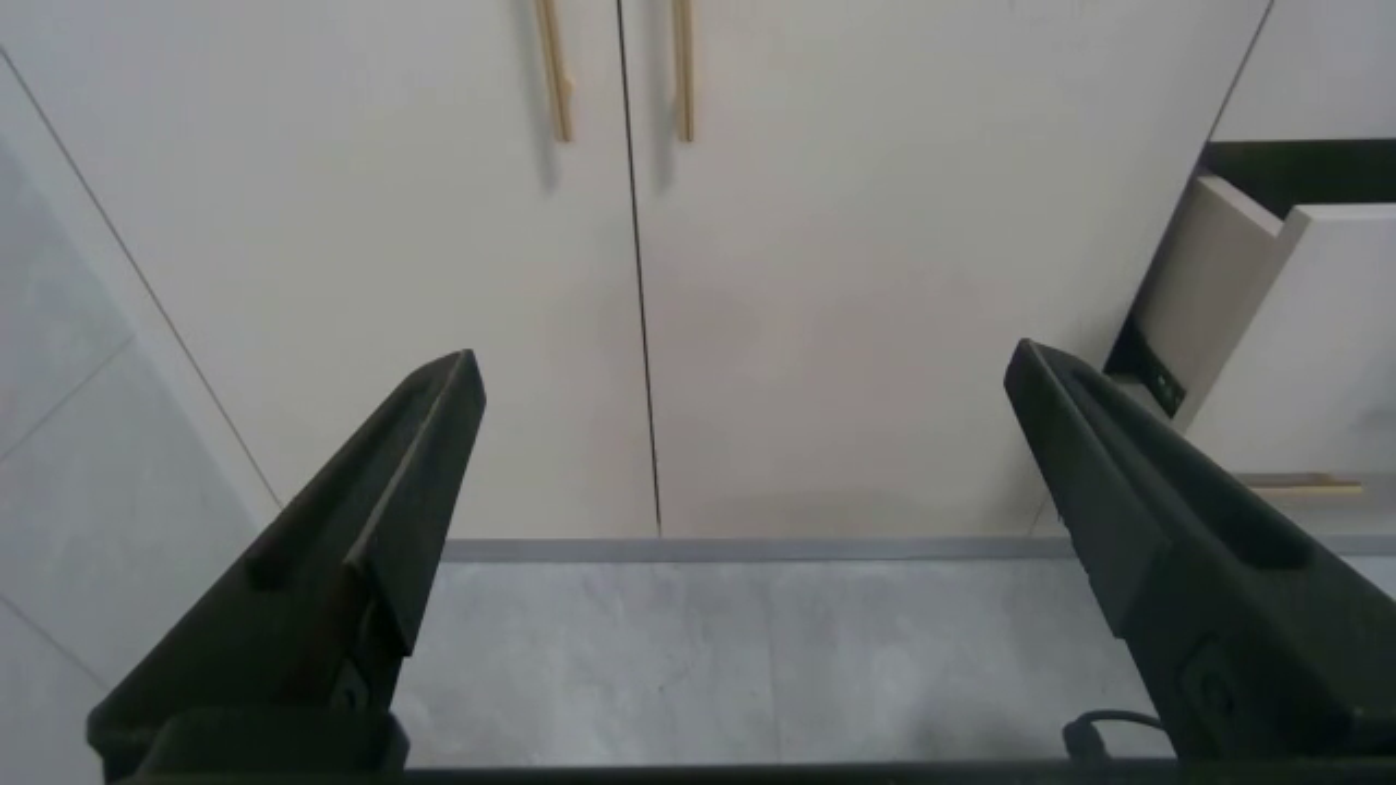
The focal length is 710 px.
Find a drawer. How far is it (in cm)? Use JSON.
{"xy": [1261, 323], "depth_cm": 45.6}
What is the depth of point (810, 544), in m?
0.79
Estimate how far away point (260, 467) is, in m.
0.64
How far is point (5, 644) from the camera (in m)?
0.47
